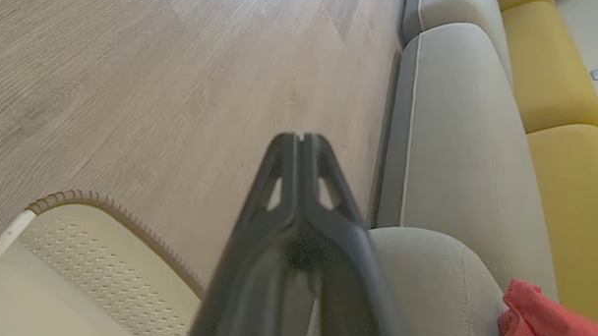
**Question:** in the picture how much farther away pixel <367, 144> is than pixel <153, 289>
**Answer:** 879 millimeters

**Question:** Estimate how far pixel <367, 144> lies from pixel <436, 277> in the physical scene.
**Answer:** 725 millimeters

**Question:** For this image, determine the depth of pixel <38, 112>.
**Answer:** 556 millimeters

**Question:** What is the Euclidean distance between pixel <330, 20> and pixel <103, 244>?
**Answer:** 1079 millimeters

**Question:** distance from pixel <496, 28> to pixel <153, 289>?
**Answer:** 1963 millimeters

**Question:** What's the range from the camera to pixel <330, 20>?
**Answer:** 1376 millimeters

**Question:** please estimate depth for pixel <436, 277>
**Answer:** 692 millimeters

